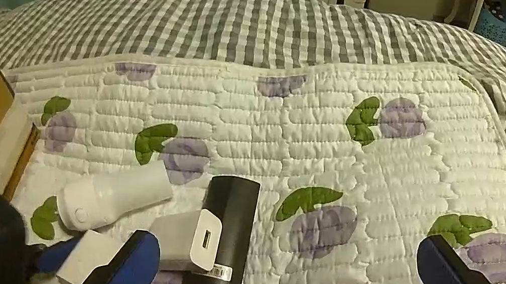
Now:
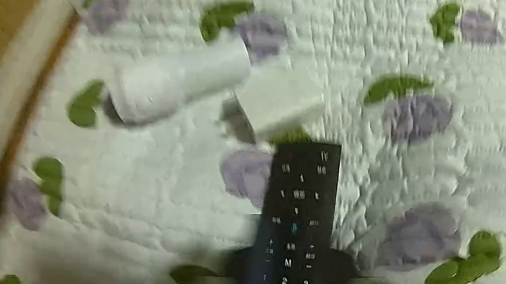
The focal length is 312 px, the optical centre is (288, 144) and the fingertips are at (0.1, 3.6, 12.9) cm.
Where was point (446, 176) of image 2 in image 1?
out of view
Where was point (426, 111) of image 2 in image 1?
[331, 224]
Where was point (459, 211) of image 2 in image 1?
out of view
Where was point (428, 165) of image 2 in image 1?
[329, 279]
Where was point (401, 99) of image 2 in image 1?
[309, 213]
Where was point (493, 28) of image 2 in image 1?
[417, 117]
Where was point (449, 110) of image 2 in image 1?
[354, 221]
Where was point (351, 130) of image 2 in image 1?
[262, 245]
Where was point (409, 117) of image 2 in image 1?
[316, 230]
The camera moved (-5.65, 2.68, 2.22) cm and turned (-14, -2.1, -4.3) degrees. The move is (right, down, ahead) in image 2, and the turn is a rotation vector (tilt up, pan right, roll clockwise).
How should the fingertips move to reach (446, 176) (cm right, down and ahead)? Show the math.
Same point in image 1: out of view, so can't triangulate
Depth by eye: about 16.7 cm
Right of the camera: about 9.4 cm
Down from the camera: about 1.9 cm
From the fingertips = (right, down, depth) - fingertips = (9.4, 1.9, 16.7) - (0.1, 3.6, 12.9) = (9.3, -1.7, 3.8) cm
Is that point where the fingertips would close? no
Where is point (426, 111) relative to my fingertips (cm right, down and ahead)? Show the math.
Same point in image 1: (331, 224)
Lens distortion: too large to triangulate
Depth by eye: about 19.3 cm
Right of the camera: about 9.2 cm
Down from the camera: about -2.2 cm
From the fingertips = (right, down, depth) - fingertips = (9.2, -2.2, 19.3) - (0.1, 3.6, 12.9) = (9.1, -5.8, 6.4) cm
Is that point where the fingertips would close? no
